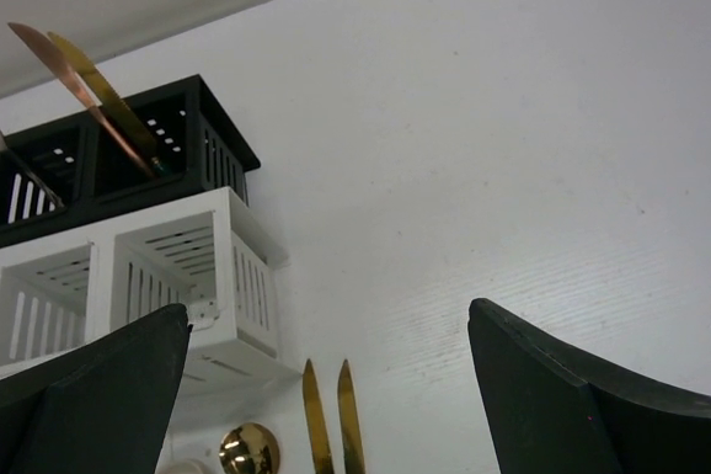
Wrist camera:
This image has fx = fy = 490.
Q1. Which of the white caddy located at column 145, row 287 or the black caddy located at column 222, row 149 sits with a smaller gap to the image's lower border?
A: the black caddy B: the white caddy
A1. B: the white caddy

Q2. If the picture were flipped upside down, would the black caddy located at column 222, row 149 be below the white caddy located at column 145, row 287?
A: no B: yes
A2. B: yes

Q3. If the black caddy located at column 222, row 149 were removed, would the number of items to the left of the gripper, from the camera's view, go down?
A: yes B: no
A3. A: yes

